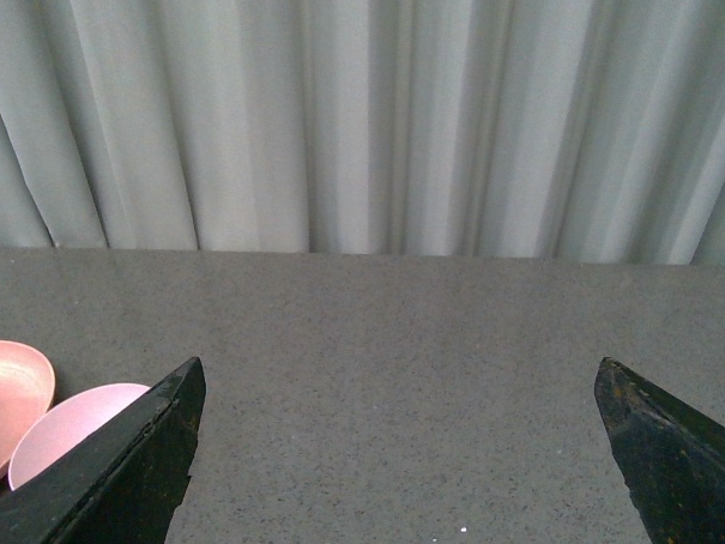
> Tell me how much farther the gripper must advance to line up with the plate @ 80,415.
8.6 inches from the fingertips.
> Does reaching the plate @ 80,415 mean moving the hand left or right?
Left, as far as I can tell.
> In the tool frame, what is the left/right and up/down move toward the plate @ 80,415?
Move the gripper 9.8 inches to the left and 10.1 inches down.
